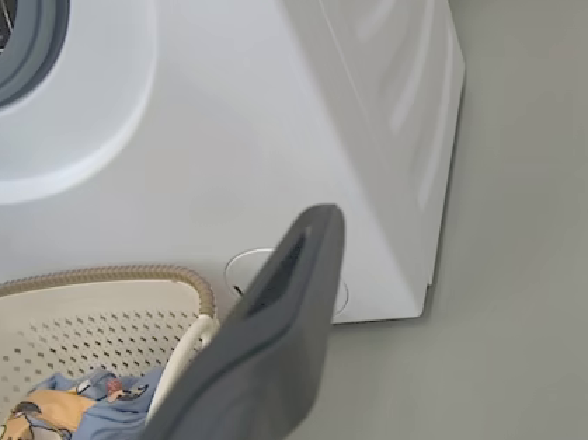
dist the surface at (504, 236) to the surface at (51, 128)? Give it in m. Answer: 0.402
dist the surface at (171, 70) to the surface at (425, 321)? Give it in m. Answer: 0.312
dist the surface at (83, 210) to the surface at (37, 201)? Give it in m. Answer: 0.038
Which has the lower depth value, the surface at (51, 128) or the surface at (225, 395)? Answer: surface at (225, 395)
